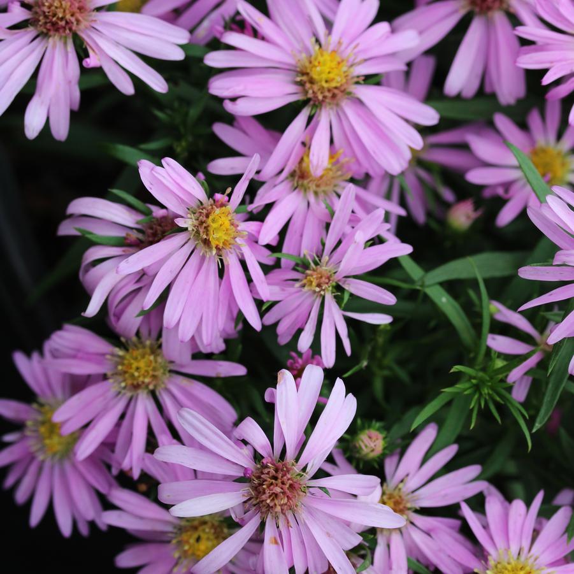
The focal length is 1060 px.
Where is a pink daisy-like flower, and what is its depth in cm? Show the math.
Position in the image: (135, 390)
Opposite edges: (51, 364), (232, 408)
Apparent span = √((232 − 51)² + (408 − 364)²) = 186 px
Physical span ≈ 2.8 cm
Distance = focal length × physical span ÷ apparent span = 1060 × 2.8 ÷ 186 = 16.0 cm
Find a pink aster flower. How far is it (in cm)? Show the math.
Position in the image: (279, 483)
Opposite edges: (161, 447), (402, 523)
Apparent span = √((402 − 161)² + (523 − 447)²) = 253 px
Physical span ≈ 3.4 cm
Distance = focal length × physical span ÷ apparent span = 1060 × 3.4 ÷ 253 = 14.2 cm
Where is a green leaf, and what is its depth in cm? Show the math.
Position in the image: (485, 313)
Opposite edges: (471, 257), (481, 362)
Apparent span = √((481 − 471)² + (362 − 257)²) = 105 px
Physical span ≈ 1.5 cm
Distance = focal length × physical span ÷ apparent span = 1060 × 1.5 ÷ 105 = 15.1 cm
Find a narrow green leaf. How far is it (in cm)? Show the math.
Position in the image: (481, 264)
Opposite edges: (424, 276), (527, 255)
Apparent span = √((527 − 424)² + (276 − 255)²) = 105 px
Physical span ≈ 1.6 cm
Distance = focal length × physical span ÷ apparent span = 1060 × 1.6 ÷ 105 = 16.2 cm
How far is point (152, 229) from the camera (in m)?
0.150
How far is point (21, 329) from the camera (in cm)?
21.0
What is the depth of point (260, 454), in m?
0.144
